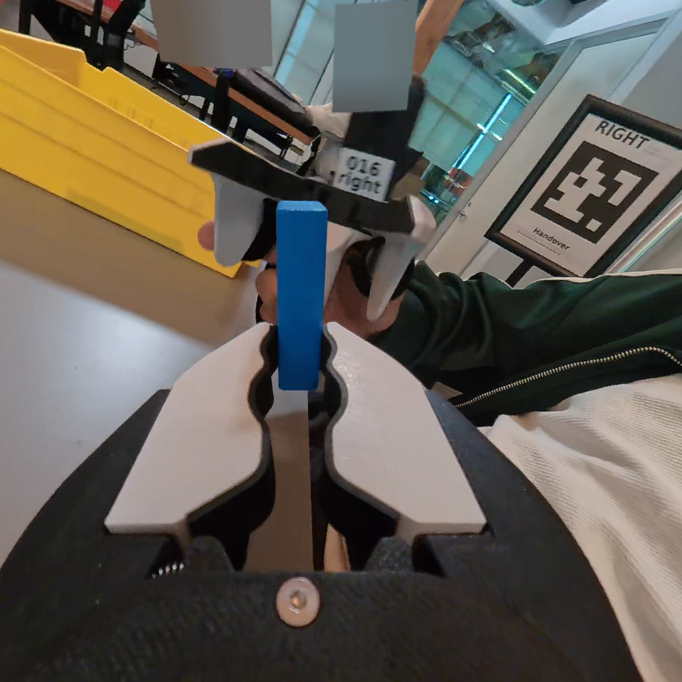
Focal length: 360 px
### What distance is there between the block at (300, 295) and the spot at pixel (65, 434) (inches)? Tell me briefly.
I'd say 6 in.

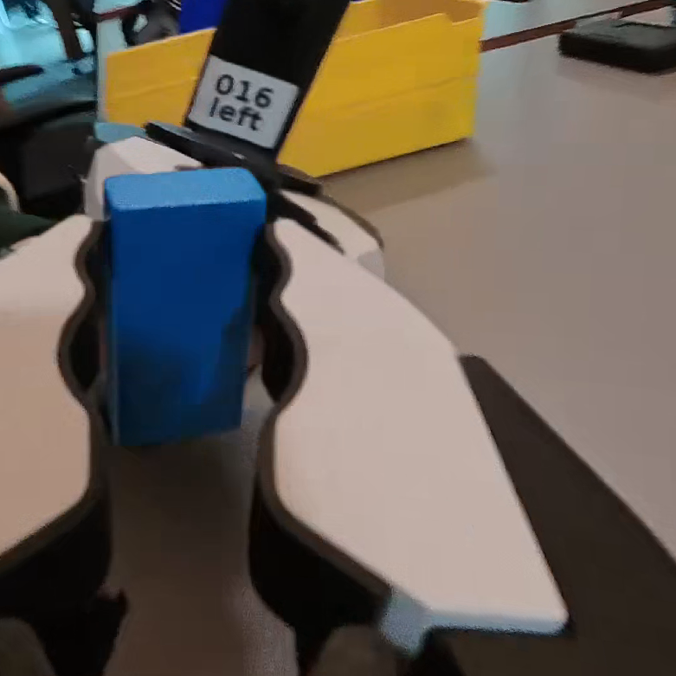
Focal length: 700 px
### What distance is there between the blue block at (177, 303) and the yellow bin at (379, 86) (inches)? Tell me briefly.
I'd say 17 in.

